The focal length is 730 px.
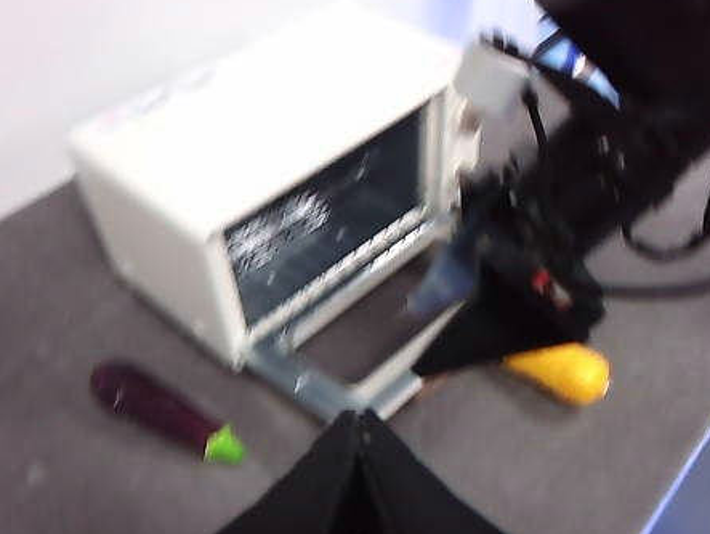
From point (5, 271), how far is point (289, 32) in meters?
0.41

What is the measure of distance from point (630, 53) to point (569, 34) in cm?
2.8

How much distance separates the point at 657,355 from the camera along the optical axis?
70.3 cm

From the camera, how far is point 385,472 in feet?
0.33

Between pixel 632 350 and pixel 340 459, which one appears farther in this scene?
pixel 632 350

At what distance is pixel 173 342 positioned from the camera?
0.74m

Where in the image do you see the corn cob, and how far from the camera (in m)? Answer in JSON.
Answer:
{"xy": [561, 372], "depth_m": 0.645}

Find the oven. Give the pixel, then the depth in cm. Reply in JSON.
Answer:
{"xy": [266, 173], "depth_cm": 59.3}

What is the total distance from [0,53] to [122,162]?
0.31 meters

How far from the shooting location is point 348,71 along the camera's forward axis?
0.70 m

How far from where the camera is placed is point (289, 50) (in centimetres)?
73.2

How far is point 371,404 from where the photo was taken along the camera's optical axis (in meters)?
0.60

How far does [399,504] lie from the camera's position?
0.09 meters

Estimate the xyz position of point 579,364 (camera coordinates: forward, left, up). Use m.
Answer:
(0.641, -0.198, -0.087)

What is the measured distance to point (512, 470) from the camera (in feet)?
2.04

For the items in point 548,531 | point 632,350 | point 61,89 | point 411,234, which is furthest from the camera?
point 61,89

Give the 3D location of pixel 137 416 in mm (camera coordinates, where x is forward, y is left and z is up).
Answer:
(653, 196, -134)

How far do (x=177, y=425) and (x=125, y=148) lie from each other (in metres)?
0.24

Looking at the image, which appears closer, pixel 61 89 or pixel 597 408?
pixel 597 408
